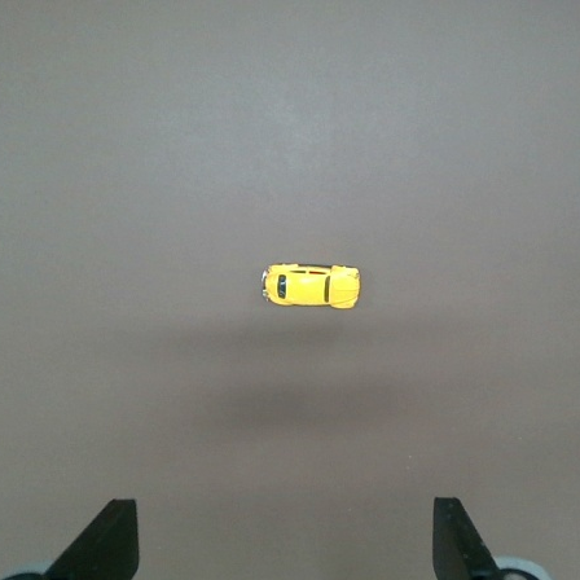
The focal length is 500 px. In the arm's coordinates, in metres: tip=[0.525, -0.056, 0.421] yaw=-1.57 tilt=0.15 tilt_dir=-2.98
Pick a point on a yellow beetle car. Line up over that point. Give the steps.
Yellow beetle car: at (290, 284)
Spot straight below the gripper: (300, 288)
Error right in the picture ≈ -0.010 m
Error up in the picture ≈ 0.005 m
Picture right, in the arm's axes = (cos(yaw), sin(yaw)) = (cos(-1.57), sin(-1.57)) = (0.001, -1.000)
Picture up, in the arm's axes = (-sin(yaw), cos(yaw)) = (1.000, 0.001)
Move = error right * picture right + error up * picture up = -0.010 * (0.001, -1.000) + 0.005 * (1.000, 0.001) = (0.005, 0.010) m
New position = tip + move = (0.525, -0.056) + (0.005, 0.010) = (0.530, -0.046) m
Distance to move = sqrt(0.005^2 + 0.010^2) = 0.011 m
Lined up before the move (within 0.02 m)? 0.011 < 0.02, so yes
